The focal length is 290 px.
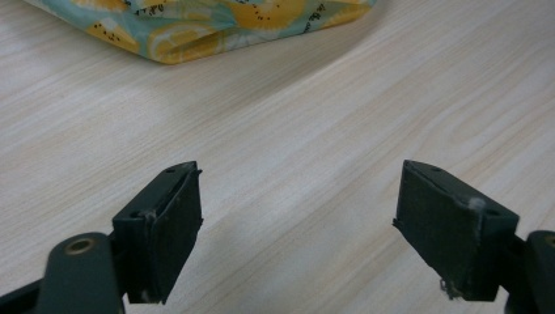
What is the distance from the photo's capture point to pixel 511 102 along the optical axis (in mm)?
160

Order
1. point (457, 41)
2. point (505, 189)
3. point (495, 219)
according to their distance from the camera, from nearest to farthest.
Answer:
point (495, 219), point (505, 189), point (457, 41)

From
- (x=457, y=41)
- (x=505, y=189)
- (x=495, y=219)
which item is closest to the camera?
(x=495, y=219)

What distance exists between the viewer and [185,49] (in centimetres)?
16.1

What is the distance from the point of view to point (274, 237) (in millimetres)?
124

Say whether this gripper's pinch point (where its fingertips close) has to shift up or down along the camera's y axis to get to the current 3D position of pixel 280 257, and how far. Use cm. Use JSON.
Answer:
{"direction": "down", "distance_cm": 3.5}

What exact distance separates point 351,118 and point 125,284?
0.125 m

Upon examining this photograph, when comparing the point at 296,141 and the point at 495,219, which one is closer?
the point at 495,219

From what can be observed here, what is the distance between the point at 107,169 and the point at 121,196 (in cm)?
1.7

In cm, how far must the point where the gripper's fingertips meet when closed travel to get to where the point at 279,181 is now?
2.4

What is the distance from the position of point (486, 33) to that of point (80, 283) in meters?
0.241

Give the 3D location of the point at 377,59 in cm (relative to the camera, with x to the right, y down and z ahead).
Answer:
(6.0, -5.9, 17.1)

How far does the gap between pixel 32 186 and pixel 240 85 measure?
0.364 feet

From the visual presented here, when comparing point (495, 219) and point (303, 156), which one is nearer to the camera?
point (495, 219)

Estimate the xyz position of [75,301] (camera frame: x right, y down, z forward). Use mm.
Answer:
(-34, 24, 47)

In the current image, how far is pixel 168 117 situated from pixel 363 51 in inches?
4.76

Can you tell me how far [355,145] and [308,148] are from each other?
0.024 meters

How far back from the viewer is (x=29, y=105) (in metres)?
0.150

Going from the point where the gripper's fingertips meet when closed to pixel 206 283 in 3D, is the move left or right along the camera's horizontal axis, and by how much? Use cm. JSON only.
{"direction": "left", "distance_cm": 3.9}

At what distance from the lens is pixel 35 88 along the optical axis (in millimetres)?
155

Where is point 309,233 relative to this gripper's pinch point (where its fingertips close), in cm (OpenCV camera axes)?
(0.4, 2.6, 1.2)

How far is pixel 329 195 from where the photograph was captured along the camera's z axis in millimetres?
133

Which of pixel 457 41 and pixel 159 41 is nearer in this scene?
pixel 159 41

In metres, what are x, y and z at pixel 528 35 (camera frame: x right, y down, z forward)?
(0.163, -0.079, 0.184)

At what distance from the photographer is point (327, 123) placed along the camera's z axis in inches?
5.92

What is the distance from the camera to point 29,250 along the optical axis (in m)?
0.118

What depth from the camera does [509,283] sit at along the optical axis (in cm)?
6.1
